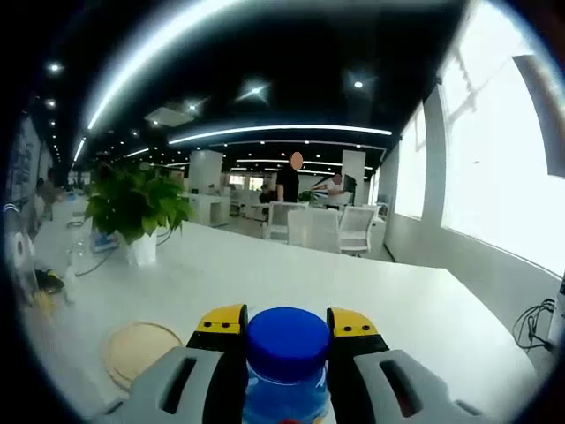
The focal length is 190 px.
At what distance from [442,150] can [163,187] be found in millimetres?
2598

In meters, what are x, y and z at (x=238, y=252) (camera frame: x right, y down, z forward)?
(-0.222, 0.149, 0.776)

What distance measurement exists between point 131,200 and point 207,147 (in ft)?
17.814

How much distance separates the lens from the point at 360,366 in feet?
0.153

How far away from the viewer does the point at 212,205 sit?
13.951ft

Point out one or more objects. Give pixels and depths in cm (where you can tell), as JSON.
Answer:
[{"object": "potted green plant", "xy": [138, 208], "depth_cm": 37.6}, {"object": "table", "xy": [353, 291], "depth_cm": 50.9}, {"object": "Mizone bottle", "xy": [287, 389]}]

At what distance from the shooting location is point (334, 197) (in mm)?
3917

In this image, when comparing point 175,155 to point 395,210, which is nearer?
point 395,210

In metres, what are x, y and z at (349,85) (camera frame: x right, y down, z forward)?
(0.986, -2.221, 2.440)

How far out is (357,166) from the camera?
489.2 centimetres

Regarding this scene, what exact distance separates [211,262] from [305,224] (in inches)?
33.45

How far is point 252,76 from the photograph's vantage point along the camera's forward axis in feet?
7.629

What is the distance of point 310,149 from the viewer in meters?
5.114

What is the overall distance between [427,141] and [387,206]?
2287 mm

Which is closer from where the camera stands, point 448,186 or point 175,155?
point 448,186

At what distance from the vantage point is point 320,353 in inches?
2.30

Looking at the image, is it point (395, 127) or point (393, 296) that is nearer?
point (393, 296)

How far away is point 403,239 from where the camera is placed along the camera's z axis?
283.5cm
